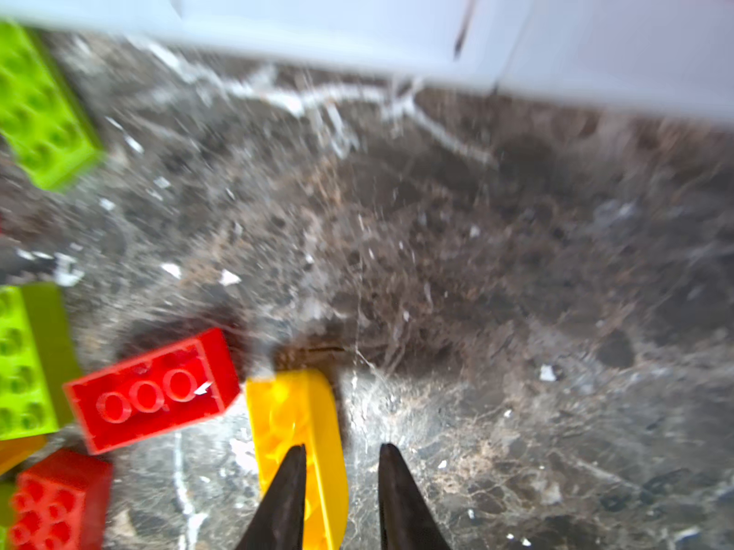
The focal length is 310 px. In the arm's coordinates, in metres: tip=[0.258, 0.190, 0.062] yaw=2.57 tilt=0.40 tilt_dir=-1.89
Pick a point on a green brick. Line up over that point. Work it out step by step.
Green brick: at (20, 86)
Going straight down, the gripper lands at: (347, 389)
Offset right in the picture ≈ -0.137 m
Offset up in the picture ≈ 0.125 m
Picture right, in the arm's axes = (cos(yaw), sin(yaw)) = (cos(2.57), sin(2.57)) = (-0.841, 0.541)
Picture up, in the arm's axes = (-sin(yaw), cos(yaw)) = (-0.541, -0.841)
Move = offset right × picture right + offset up × picture up = -0.137 × (-0.841, 0.541) + 0.125 × (-0.541, -0.841) = (0.048, -0.179) m
Goal = tip + move = (0.258, 0.190) + (0.048, -0.179) = (0.306, 0.011) m
Distance to move = √(0.048² + (-0.179)²) = 0.185 m
Lined up already (within 0.02 m)? 0.185 ≥ 0.02, so no
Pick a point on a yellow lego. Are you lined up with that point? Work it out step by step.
Yellow lego: at (292, 409)
Going straight down, the gripper lands at: (347, 389)
Offset right in the picture ≈ -0.020 m
Offset up in the picture ≈ 0.001 m
Picture right, in the arm's axes = (cos(yaw), sin(yaw)) = (cos(2.57), sin(2.57)) = (-0.841, 0.541)
Picture up, in the arm's axes = (-sin(yaw), cos(yaw)) = (-0.541, -0.841)
Move = offset right × picture right + offset up × picture up = -0.020 × (-0.841, 0.541) + 0.001 × (-0.541, -0.841) = (0.016, -0.012) m
Goal = tip + move = (0.258, 0.190) + (0.016, -0.012) = (0.274, 0.178) m
Distance to move = √(0.016² + (-0.012)²) = 0.02000 m
Lined up (within 0.02 m)? 0.02000 ≥ 0.02, so no
